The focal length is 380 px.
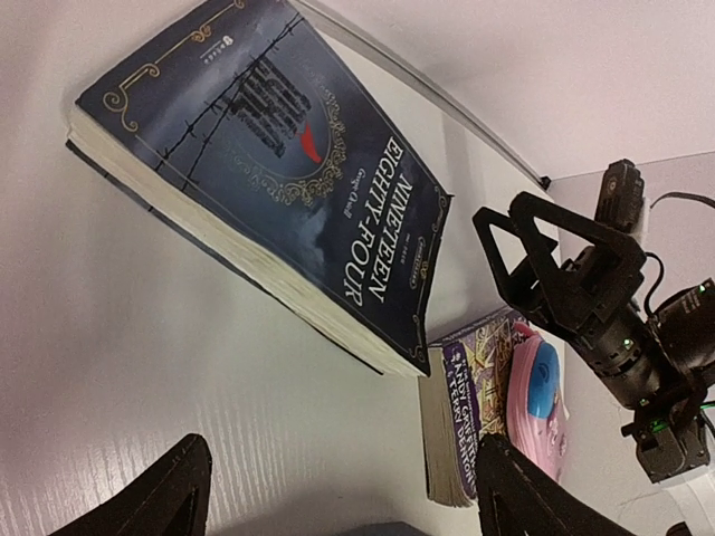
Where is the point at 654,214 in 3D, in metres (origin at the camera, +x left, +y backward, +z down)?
(-0.555, -0.532, -0.083)

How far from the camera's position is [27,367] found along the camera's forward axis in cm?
9.6

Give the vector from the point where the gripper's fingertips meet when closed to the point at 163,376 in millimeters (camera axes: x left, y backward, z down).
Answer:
(74, -41, -6)

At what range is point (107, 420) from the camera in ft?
0.377

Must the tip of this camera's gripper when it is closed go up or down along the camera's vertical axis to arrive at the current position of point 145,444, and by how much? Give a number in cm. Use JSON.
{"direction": "down", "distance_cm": 2.1}

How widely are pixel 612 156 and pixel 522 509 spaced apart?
2.204 feet

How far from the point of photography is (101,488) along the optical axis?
0.106 metres

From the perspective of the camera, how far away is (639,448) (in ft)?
0.697

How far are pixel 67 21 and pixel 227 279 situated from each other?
0.139 m

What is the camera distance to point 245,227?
140mm

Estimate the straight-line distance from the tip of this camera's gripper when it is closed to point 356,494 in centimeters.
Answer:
14.1

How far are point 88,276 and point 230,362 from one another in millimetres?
71

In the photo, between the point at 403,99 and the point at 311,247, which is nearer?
the point at 311,247

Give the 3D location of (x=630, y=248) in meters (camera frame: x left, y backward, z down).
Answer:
(-0.166, -0.181, -0.007)

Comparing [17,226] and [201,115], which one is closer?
[17,226]

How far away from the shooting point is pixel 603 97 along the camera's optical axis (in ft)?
1.182

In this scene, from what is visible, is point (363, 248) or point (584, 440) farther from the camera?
point (584, 440)

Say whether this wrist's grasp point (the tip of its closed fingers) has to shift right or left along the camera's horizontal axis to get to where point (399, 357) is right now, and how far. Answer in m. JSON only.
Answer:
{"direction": "right", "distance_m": 0.027}

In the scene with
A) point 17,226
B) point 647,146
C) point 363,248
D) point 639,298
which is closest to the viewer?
point 17,226

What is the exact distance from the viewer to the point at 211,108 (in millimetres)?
138

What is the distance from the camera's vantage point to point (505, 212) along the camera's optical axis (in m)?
0.416

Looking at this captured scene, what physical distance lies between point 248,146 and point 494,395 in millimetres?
280

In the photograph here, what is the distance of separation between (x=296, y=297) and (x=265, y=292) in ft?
0.052

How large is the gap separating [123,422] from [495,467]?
129 mm

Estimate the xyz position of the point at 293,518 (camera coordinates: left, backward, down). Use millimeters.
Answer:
(29, -167, 135)

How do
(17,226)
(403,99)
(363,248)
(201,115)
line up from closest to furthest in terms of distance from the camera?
1. (17,226)
2. (201,115)
3. (363,248)
4. (403,99)

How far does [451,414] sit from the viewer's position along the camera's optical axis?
0.242m
